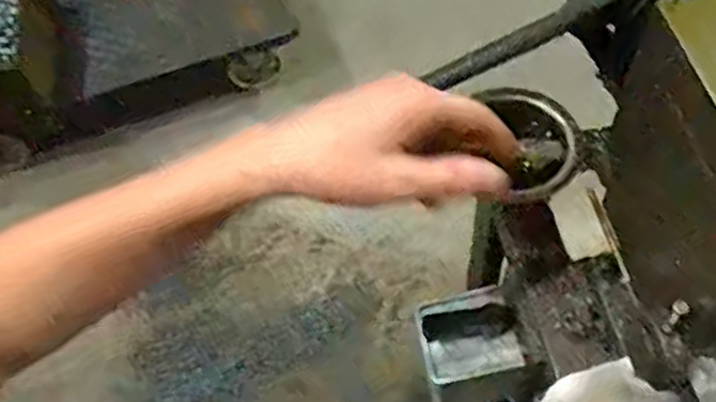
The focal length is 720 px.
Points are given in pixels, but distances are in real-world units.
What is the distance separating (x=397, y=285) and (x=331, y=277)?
0.140 m

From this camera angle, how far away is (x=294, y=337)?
4.340 feet

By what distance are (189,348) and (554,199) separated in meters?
0.850

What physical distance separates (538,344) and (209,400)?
32.14 inches

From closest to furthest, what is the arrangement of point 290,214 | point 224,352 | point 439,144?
point 439,144 → point 224,352 → point 290,214

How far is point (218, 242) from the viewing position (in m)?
1.556

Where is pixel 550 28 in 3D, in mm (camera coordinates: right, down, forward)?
(150, -134, 558)

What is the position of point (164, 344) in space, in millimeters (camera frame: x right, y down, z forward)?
(-363, 269, 1356)

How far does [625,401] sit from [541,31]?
31.5 cm

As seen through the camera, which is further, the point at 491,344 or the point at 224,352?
the point at 224,352

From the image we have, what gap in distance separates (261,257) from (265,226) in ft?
0.221

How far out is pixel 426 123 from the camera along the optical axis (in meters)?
0.359

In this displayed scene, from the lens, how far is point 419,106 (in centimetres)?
35.4

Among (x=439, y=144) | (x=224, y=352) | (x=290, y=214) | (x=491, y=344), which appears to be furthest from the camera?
(x=290, y=214)

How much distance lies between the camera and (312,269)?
1511mm

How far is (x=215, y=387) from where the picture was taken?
132.4 centimetres

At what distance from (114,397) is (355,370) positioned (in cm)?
45.2

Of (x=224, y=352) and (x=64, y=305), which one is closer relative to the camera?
(x=64, y=305)

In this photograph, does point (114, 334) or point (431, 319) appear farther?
point (114, 334)

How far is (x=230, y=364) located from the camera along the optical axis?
1327 millimetres

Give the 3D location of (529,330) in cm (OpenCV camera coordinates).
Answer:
(16.6, 12.5, 69.1)

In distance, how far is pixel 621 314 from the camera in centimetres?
63.0

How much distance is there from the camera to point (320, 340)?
1302mm
